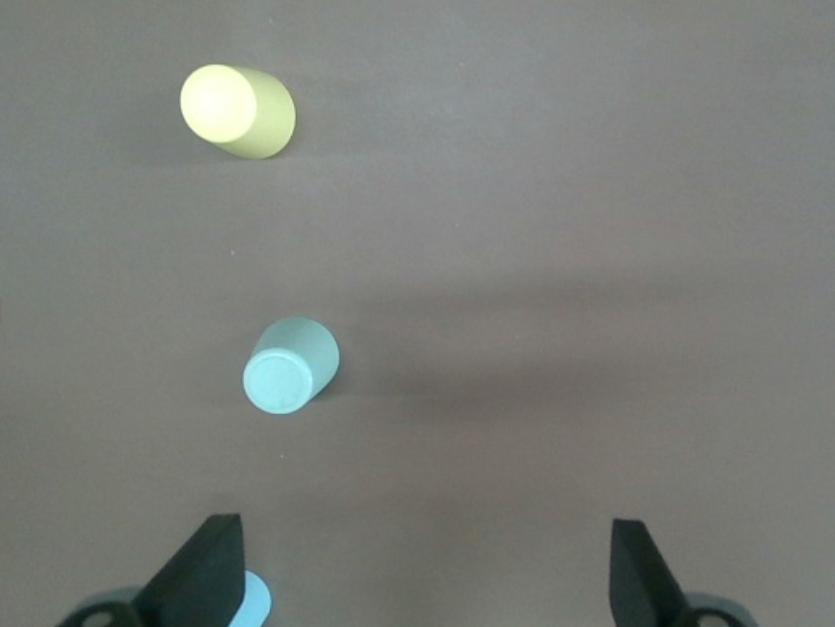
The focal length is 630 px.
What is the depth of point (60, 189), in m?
0.55
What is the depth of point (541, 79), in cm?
54.5
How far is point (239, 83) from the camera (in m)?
0.46
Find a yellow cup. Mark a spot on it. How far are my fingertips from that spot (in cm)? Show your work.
Where the fingertips would meet: pixel (432, 534), depth ≈ 16.4 cm
Yellow cup: pixel (238, 109), depth ≈ 46.4 cm
Ahead = object depth - fingertip depth = 46.4 - 16.4 = 30.0 cm
Right of the fingertips ≈ -16.5 cm
Down from the fingertips ≈ -20.7 cm
Straight-line distance = sqrt(ahead^2 + right^2 + down^2) = sqrt(30.0^2 + (-16.5)^2 + (-20.7)^2) = 40.0 cm
